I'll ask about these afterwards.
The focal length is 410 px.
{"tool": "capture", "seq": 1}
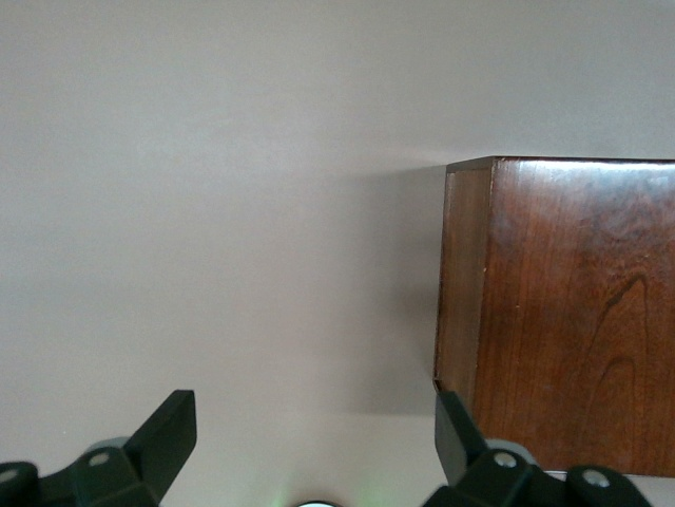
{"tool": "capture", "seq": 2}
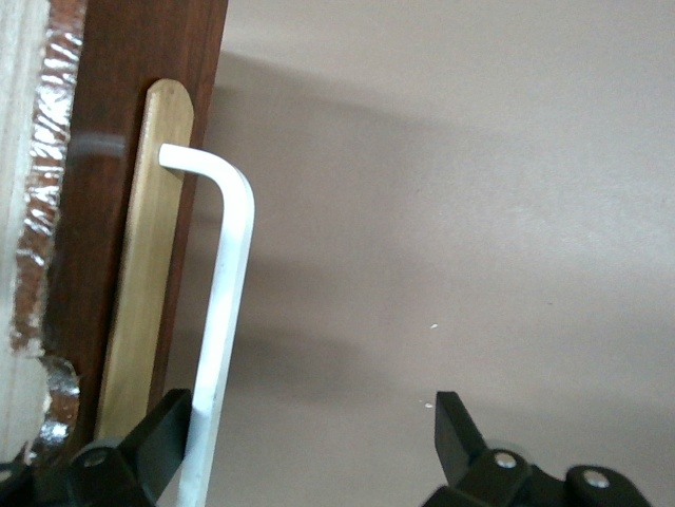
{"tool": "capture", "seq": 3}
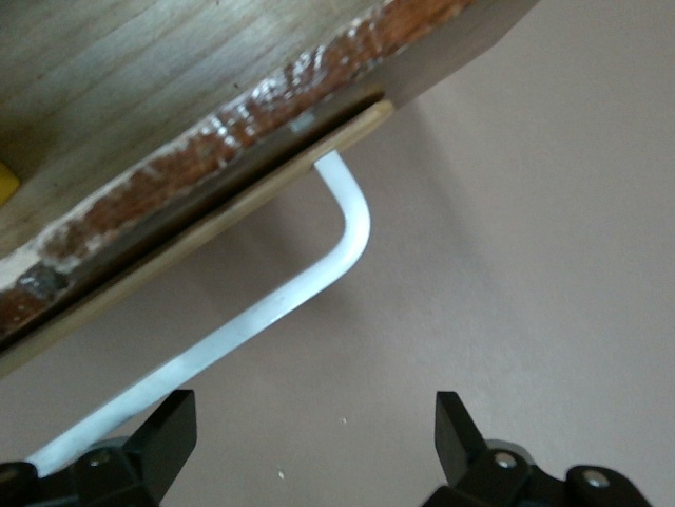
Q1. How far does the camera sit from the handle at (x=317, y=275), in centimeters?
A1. About 12.7 cm.

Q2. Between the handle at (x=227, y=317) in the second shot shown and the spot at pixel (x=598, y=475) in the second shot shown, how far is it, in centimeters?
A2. Somewhere around 11.1 cm.

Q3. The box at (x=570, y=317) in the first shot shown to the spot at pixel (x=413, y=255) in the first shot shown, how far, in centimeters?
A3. Close to 25.2 cm.

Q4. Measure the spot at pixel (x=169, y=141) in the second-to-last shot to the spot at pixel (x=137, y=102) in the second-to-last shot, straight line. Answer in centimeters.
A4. Approximately 1.7 cm.

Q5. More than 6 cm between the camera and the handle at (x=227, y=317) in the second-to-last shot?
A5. Yes

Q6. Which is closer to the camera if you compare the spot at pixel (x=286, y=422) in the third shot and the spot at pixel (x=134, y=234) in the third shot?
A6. The closer one is the spot at pixel (x=134, y=234) in the third shot.

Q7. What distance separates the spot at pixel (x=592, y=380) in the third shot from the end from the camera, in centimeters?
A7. Maybe 43.4 cm.

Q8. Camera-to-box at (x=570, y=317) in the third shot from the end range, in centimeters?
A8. 42.3 cm, roughly.

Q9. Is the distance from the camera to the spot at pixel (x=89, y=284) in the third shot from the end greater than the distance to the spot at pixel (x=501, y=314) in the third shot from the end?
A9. Yes

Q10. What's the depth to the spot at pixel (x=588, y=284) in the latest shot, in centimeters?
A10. Around 27.8 cm.

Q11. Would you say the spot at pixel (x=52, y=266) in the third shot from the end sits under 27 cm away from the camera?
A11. No

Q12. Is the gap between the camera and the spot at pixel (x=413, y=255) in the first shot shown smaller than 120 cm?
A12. Yes

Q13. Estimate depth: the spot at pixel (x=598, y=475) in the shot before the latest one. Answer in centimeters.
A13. About 9.7 cm from the camera.

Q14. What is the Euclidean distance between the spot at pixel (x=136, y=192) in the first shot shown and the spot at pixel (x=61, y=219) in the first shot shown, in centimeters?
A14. About 13.2 cm apart.

